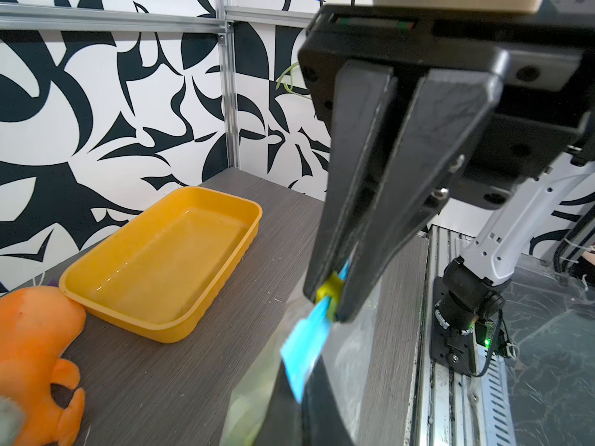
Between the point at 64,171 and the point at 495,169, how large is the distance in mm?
679

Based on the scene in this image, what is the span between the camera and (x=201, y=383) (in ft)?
1.26

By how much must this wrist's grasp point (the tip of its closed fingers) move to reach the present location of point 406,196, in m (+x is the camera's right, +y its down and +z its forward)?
(0.035, -0.055, -0.016)

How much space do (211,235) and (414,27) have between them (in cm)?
59.5

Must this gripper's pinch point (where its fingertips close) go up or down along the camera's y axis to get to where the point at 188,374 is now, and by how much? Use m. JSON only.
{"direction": "down", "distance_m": 0.171}

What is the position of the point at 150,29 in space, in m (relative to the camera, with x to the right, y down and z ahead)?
(-0.322, -0.396, 0.530)

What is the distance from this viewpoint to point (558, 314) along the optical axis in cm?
53.5

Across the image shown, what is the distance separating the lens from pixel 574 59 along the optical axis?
0.231 feet

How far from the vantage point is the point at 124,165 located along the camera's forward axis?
0.60 meters

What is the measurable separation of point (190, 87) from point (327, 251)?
0.78 meters

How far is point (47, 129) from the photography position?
45.4cm

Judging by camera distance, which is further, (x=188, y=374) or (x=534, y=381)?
(x=534, y=381)

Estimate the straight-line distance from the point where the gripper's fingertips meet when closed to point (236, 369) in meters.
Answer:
0.36

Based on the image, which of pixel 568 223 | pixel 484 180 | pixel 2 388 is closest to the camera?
pixel 484 180

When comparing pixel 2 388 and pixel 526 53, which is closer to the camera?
pixel 526 53

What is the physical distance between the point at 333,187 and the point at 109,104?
650 mm

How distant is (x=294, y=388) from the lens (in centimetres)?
7.1

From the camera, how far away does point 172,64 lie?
0.63 metres

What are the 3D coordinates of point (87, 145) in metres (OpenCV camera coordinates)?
(-0.442, -0.153, 0.518)

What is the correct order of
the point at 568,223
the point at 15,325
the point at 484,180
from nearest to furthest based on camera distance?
the point at 484,180 → the point at 15,325 → the point at 568,223

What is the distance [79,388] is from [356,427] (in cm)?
39.8

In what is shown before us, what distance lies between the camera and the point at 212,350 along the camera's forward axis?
16.62 inches

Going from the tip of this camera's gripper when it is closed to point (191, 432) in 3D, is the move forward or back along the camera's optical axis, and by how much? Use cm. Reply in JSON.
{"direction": "forward", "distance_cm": 24.4}

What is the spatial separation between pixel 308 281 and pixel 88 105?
640 millimetres

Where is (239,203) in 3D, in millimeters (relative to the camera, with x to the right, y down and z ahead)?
(-145, -46, 627)

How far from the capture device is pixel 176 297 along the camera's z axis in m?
0.48

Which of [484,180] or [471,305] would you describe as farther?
[471,305]
